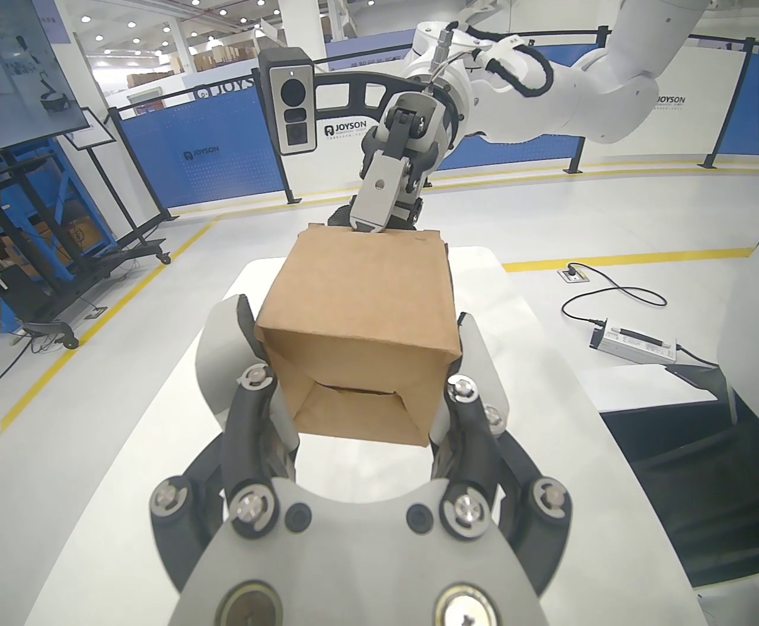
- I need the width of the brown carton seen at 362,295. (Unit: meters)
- 0.078 metres
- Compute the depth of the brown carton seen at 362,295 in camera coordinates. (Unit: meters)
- 0.122 metres
